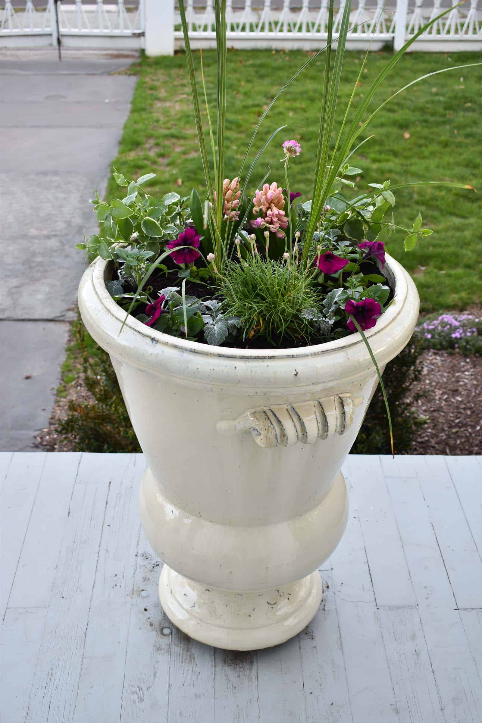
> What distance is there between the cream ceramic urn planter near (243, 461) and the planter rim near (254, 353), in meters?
about 0.19 metres
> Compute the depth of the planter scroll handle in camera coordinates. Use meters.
about 1.48 metres
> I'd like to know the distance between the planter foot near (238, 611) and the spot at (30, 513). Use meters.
about 0.53 metres
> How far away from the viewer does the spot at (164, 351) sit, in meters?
about 1.48 metres
